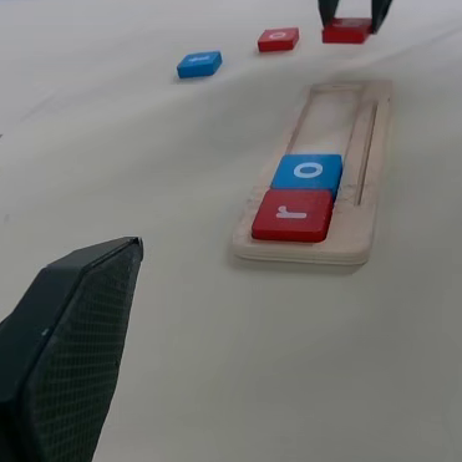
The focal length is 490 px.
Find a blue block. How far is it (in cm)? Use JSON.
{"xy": [204, 62], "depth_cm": 41.7}
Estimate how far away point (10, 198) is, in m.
0.319
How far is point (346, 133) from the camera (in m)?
0.301
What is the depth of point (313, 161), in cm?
26.5
